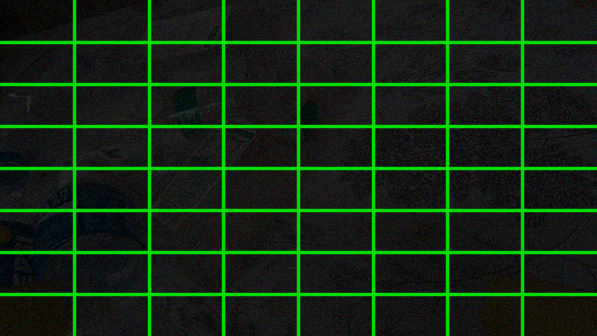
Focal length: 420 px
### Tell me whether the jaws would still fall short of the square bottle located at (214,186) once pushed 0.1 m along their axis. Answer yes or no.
Yes.

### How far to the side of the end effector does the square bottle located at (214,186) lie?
0.03 m to the left.

